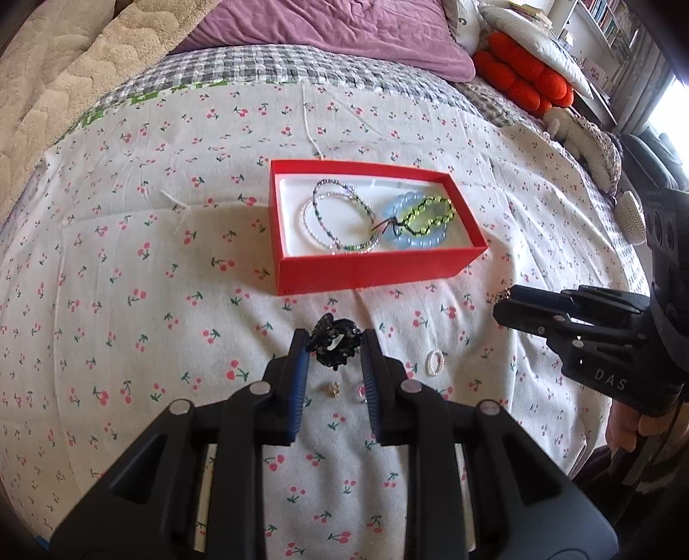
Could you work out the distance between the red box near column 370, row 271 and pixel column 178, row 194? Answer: approximately 188 millimetres
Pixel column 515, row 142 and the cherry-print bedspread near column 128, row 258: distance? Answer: approximately 665 millimetres
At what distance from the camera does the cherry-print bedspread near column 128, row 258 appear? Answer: approximately 178 millimetres
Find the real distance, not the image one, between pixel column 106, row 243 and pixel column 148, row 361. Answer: approximately 122 millimetres
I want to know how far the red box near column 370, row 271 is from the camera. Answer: approximately 195 millimetres
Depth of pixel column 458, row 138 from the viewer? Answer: approximately 377 millimetres
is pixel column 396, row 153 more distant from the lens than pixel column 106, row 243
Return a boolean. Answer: true
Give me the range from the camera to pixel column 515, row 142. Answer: approximately 417 millimetres
